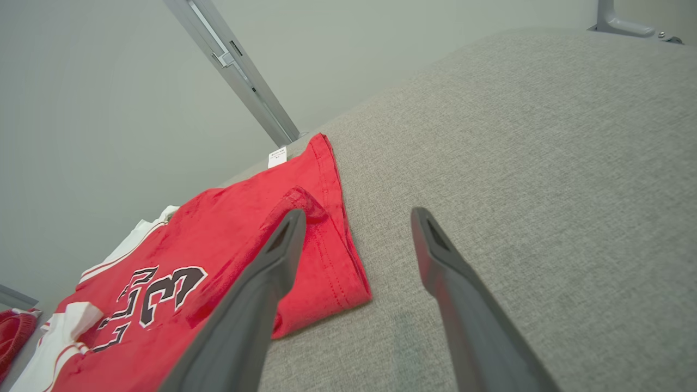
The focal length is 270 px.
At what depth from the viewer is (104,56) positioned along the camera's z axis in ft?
1.595

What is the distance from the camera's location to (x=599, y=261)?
0.129 metres

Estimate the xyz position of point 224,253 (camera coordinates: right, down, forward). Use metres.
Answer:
(-0.116, 0.055, 0.249)

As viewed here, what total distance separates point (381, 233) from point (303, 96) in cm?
54.5

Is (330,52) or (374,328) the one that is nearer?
(374,328)

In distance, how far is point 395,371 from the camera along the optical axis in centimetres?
13.4

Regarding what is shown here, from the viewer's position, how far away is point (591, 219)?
0.143m

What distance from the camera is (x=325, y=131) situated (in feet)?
1.185

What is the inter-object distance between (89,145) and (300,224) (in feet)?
2.382

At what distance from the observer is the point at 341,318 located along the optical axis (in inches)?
6.43

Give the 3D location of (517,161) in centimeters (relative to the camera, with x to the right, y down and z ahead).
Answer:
(11.9, -2.3, 18.8)

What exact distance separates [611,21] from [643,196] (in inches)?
38.34

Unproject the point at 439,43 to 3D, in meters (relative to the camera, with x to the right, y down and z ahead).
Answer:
(0.222, -0.370, 0.652)

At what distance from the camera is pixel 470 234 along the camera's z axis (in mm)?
165

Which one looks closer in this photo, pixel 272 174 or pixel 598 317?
pixel 598 317

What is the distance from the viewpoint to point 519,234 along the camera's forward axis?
154 mm

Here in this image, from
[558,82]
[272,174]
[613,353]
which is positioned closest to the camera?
[613,353]

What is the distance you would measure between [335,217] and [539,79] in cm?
22.8

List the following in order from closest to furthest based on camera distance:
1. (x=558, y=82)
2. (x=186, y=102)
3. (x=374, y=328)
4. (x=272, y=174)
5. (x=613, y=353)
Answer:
(x=613, y=353), (x=374, y=328), (x=558, y=82), (x=272, y=174), (x=186, y=102)

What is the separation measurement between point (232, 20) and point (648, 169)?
2.110ft

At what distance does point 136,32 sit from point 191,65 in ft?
0.330

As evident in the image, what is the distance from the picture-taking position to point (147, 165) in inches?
24.61

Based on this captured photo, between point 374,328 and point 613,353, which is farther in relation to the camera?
point 374,328
